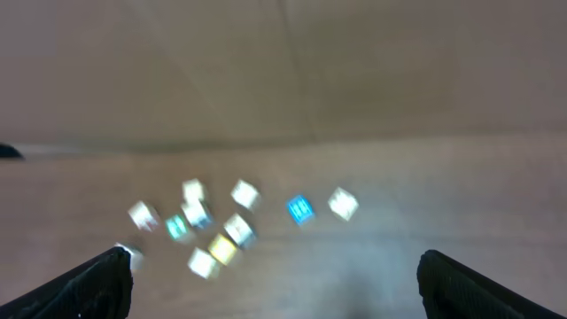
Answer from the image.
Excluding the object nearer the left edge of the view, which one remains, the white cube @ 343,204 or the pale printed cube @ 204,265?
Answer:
the white cube
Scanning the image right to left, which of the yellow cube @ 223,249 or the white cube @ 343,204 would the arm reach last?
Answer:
the yellow cube
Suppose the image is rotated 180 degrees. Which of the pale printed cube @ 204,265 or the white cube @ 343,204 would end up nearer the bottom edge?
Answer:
the white cube
